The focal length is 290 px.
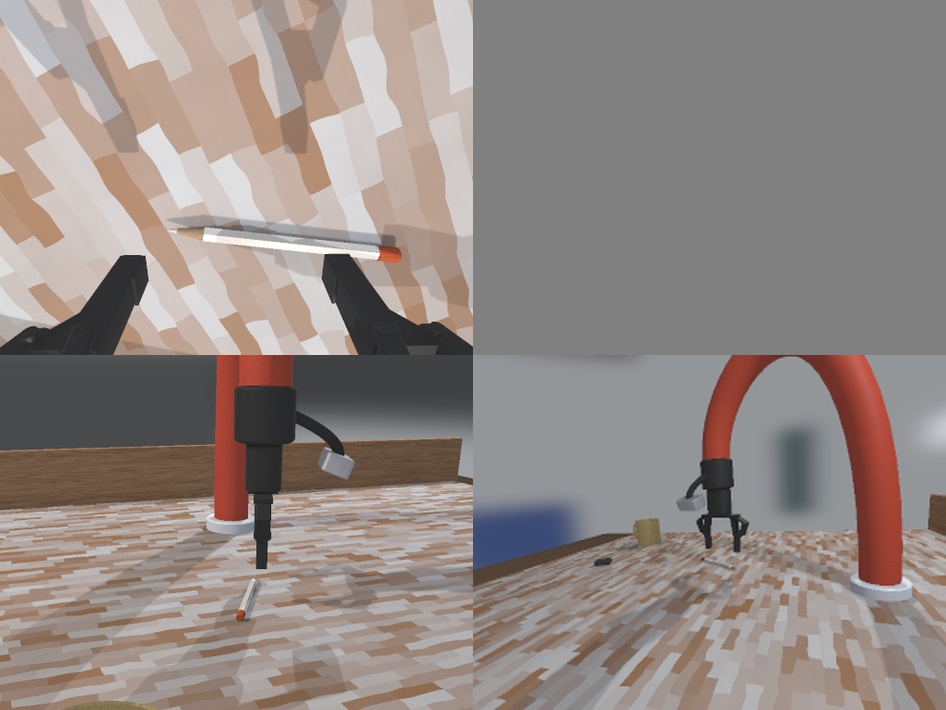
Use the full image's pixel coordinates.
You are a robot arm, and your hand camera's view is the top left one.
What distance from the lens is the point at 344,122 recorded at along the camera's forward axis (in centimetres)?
15.4

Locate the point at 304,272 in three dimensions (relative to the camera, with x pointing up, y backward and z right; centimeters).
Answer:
(-6.1, -18.6, 4.4)

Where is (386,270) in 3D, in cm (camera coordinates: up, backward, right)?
(-6.0, -18.6, 9.6)

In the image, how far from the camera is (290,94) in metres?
0.149

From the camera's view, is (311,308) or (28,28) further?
(311,308)

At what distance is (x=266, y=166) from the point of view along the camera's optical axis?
16.2 cm

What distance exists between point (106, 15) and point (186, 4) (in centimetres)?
3.8

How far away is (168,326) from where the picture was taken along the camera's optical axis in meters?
0.202

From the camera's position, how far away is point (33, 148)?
159 millimetres

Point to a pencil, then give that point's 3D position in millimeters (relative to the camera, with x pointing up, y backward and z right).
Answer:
(291, 243), at (-38, -169, 32)

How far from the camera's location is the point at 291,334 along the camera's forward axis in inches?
8.04

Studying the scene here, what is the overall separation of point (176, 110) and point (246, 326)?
0.152 m

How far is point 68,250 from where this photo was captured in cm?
18.1

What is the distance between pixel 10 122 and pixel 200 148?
0.329ft

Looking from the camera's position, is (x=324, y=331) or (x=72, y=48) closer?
(x=72, y=48)

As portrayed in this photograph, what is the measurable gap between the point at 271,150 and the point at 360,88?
0.055m

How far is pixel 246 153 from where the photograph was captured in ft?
0.523

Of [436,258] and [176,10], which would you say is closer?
[176,10]
